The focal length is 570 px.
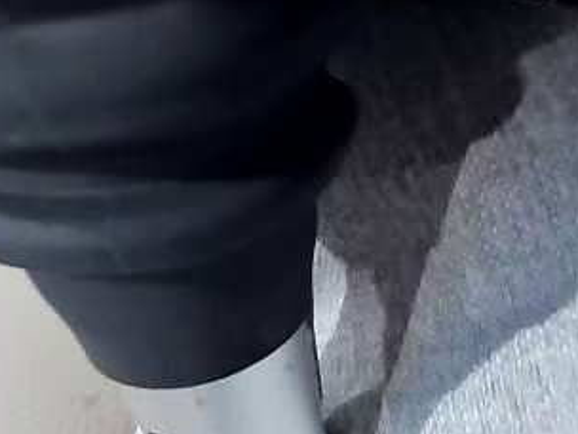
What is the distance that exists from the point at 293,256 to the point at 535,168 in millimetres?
31

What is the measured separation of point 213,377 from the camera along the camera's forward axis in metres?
0.06

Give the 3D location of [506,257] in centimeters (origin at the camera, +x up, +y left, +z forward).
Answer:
(-0.5, -2.7, 6.8)

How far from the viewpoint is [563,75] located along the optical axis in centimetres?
6.8

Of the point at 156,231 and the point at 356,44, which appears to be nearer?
the point at 156,231

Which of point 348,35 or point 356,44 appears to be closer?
point 348,35

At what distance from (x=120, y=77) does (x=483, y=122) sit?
0.151 ft

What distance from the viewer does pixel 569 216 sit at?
61 millimetres

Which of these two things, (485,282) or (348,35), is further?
(485,282)

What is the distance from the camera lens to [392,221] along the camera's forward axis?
0.270ft

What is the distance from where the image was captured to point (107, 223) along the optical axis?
0.171 feet

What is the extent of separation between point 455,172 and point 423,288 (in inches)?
0.67

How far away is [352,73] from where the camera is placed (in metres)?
0.08

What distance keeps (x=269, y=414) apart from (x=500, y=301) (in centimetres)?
3.2

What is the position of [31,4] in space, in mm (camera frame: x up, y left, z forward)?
(14, 17, 41)

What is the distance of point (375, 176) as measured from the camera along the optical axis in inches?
3.27

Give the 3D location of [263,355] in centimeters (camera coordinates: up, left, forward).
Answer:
(-1.5, 0.3, 6.4)

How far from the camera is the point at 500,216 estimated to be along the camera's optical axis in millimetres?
69

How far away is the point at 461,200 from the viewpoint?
75 millimetres
